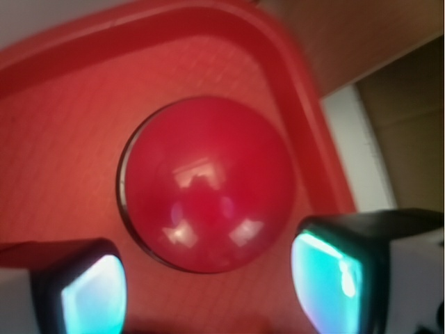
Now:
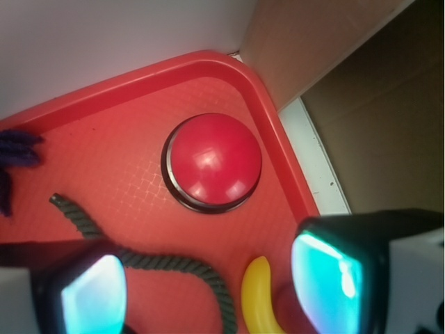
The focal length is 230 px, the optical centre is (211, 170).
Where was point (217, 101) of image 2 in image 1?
[221, 77]
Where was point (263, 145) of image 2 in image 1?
[291, 154]
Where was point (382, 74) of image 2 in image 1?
out of view
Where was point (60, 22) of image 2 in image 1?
out of view
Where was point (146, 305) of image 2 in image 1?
out of view
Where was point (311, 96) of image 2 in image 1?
[369, 78]
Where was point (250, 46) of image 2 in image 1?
out of view
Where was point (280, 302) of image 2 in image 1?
out of view
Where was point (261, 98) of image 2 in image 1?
[296, 74]
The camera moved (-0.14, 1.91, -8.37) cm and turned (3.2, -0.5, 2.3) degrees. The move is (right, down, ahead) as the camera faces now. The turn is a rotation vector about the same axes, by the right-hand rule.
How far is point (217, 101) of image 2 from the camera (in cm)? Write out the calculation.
In image 1: (221, 77)
Lens distortion: small
With the camera's turn undone = (221, 77) rotated by (-3.2, 0.5, -2.3) degrees = (219, 91)
Parallax in y = 91 - 101 = -10 px
Pixels from centre = 91 - 170 = -79 px
Depth = (focal length · move down - pixels from centre · move ahead) / parallax = (230 · 1.91 - (-79) · (-8.37)) / (-10) = (439.3 - 661.23) / (-10) = -221.93 / (-10) = 22.2 cm
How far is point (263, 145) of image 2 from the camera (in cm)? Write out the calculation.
In image 1: (291, 154)
Lens distortion: small
With the camera's turn undone = (291, 154) rotated by (-3.2, 0.5, -2.3) degrees = (293, 164)
Parallax in x = 293 - 263 = 30 px
Pixels from centre = 293 - 211 = 82 px
Depth = (focal length · move right - pixels from centre · move ahead) / parallax = (230 · (-0.14) - 82 · (-8.37)) / 30 = (-32.2 - (-686.34)) / 30 = 654.14 / 30 = 21.8 cm
